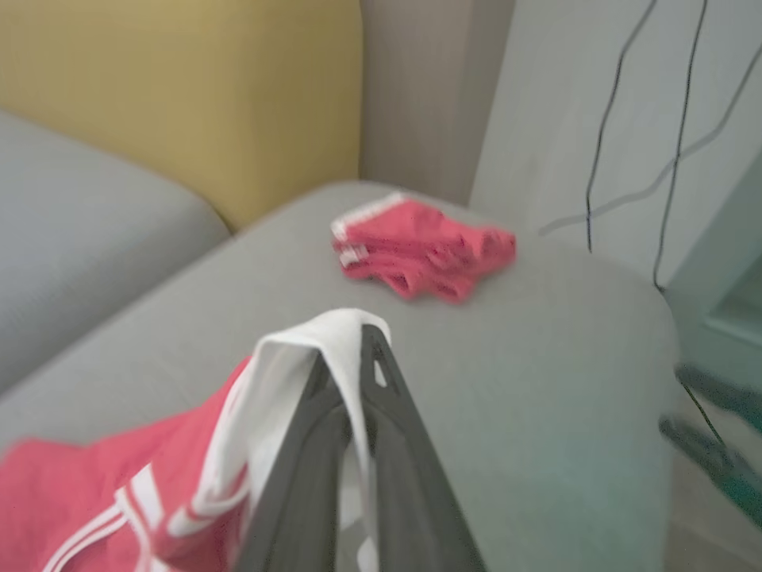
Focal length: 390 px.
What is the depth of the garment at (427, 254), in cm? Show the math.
Actual size ≈ 17.2 cm
Endpoints: (333, 221), (483, 275)
Size in pixels = √((483 − 333)² + (275 − 221)²) = 159 px
Distance = focal length × actual size / size in pixels = 390 × 17.2 / 159 = 42.2 cm
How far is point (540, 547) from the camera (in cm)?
24.9
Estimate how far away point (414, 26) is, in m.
0.647
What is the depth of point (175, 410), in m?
0.299
